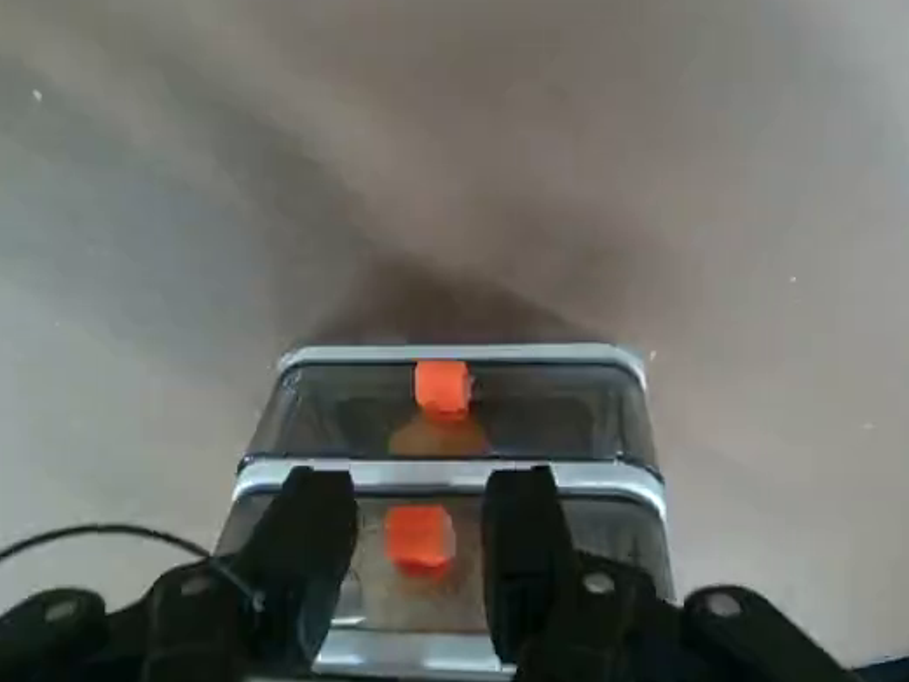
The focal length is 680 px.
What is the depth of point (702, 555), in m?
0.31
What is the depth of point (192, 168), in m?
0.20
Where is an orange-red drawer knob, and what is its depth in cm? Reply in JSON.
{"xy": [423, 541], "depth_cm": 16.9}
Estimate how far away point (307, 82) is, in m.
0.18
